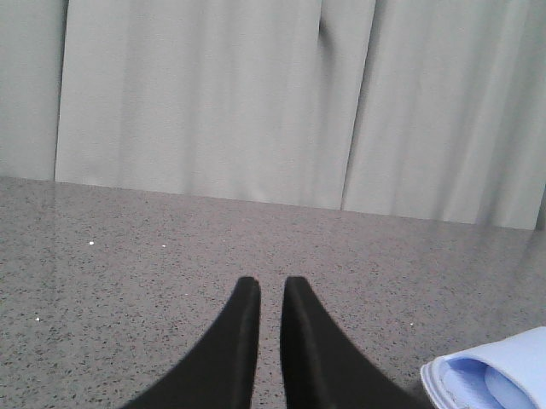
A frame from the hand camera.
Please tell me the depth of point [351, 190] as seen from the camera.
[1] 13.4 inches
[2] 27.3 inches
2
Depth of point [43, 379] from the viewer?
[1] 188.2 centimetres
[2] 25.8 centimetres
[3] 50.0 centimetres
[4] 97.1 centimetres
2
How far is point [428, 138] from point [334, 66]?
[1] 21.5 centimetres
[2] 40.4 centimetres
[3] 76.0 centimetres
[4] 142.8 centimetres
1
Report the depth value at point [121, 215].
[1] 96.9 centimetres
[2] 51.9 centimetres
2
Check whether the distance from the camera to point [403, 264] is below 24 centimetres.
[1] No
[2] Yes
1
